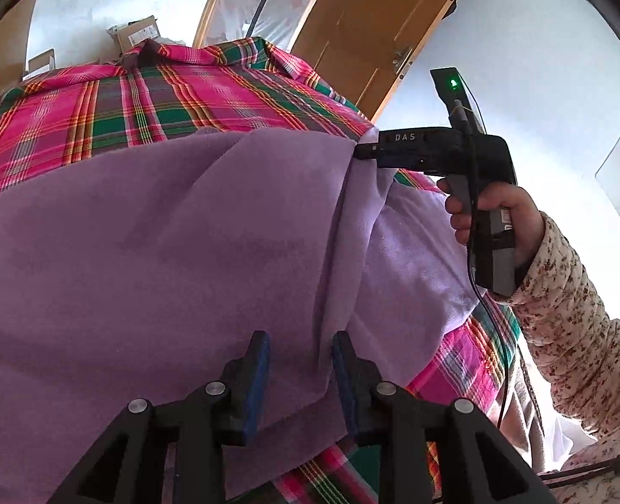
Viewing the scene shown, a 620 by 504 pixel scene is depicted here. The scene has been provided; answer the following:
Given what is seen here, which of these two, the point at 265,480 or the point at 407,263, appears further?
the point at 407,263

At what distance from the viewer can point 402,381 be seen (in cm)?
14.2

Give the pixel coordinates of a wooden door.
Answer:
[369, 34]

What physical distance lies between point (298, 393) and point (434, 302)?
14.3 cm

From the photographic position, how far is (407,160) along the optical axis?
9.14 inches

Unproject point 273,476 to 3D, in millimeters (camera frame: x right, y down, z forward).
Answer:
(-16, 99, 84)

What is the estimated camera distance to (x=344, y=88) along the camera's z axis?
4.260 feet

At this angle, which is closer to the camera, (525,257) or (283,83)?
(525,257)

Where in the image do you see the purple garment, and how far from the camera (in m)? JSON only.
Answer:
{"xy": [155, 248], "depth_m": 0.120}

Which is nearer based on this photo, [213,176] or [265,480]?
[265,480]

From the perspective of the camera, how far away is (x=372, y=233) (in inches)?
8.68

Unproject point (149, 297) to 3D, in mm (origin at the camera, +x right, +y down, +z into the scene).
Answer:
(-77, 21, 108)

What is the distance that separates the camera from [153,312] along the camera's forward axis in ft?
0.346

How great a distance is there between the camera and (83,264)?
9.5 cm

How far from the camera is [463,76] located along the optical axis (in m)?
0.995

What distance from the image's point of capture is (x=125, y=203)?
0.116 meters

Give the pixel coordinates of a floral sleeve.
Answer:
[573,312]

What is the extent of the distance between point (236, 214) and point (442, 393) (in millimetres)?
182

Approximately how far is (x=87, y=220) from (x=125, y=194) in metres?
0.027

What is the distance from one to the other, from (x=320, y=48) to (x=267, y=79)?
1.342m

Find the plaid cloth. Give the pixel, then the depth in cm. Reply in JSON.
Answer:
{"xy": [134, 107], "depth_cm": 22.3}
